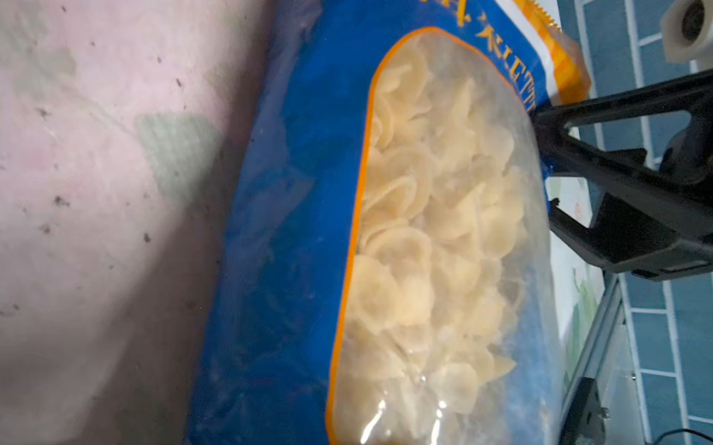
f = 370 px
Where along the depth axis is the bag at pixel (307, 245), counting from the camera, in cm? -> About 8.7 centimetres from the camera.
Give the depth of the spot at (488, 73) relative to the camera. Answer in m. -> The camera is 0.158 metres from the spot at (488, 73).
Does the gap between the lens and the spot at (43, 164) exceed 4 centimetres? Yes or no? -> yes
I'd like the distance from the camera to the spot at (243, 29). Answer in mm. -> That's 134 millimetres.
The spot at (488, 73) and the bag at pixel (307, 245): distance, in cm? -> I get 10.8 centimetres.
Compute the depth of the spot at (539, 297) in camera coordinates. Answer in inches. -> Depth: 5.5 inches.
